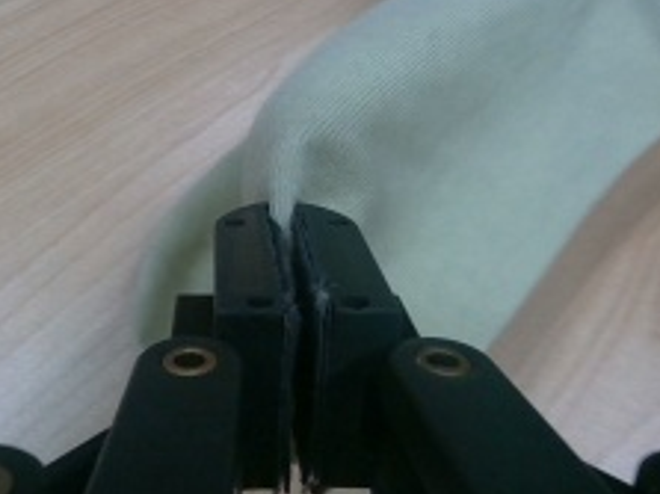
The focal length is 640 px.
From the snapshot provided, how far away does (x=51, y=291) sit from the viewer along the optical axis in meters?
0.158

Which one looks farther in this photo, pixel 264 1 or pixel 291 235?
pixel 264 1

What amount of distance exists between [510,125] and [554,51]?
0.080 feet

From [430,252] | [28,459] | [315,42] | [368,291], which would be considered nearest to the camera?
[28,459]

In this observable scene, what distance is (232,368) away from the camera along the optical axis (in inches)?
2.80

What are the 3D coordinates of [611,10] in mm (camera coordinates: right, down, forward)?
(69, -59, 173)

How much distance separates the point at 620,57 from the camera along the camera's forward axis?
171mm

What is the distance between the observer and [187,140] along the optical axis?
7.32 inches

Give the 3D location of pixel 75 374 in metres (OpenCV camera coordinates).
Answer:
(-0.062, 0.031, 0.150)

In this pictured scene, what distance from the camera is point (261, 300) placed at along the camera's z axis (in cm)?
8.2

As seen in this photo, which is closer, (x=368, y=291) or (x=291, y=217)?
(x=368, y=291)

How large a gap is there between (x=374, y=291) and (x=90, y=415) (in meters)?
0.094

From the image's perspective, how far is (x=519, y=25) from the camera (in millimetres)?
144

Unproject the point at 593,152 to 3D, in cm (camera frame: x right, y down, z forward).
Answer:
(5.9, -2.2, 15.8)

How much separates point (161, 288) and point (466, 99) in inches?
3.32

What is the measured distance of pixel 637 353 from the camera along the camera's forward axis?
0.176 metres

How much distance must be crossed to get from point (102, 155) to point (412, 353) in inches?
5.22

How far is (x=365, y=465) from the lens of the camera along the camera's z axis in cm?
8.2

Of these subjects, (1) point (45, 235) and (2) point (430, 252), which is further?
(1) point (45, 235)

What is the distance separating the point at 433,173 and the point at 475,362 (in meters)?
0.063

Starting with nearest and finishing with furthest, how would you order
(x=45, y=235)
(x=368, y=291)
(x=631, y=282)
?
(x=368, y=291) → (x=45, y=235) → (x=631, y=282)

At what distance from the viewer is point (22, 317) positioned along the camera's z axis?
15.4cm

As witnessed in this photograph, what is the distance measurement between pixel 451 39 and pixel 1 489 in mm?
108
